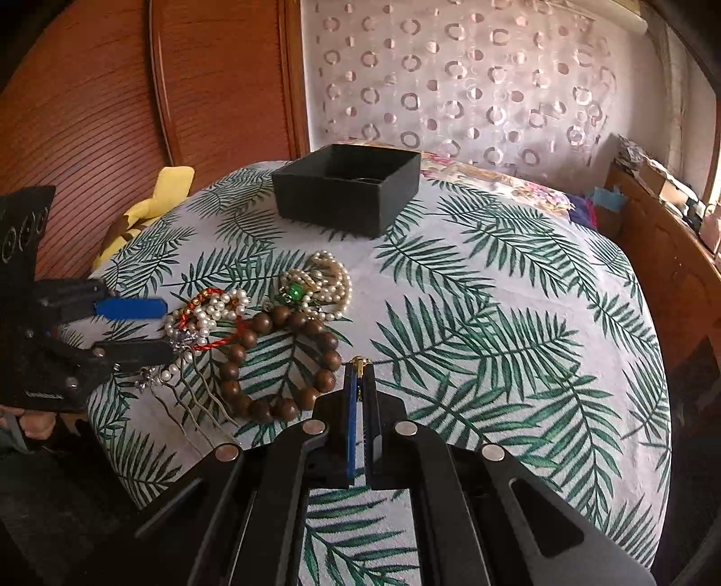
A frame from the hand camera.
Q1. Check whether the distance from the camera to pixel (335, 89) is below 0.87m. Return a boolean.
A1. False

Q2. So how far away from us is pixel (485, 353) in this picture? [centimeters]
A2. Approximately 16.8cm.

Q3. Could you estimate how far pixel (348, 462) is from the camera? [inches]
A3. Approximately 2.7in.

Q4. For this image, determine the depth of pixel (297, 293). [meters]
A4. Approximately 0.202m.

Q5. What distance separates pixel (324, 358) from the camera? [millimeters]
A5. Approximately 163mm.

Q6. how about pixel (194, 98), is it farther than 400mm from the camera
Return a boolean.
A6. True

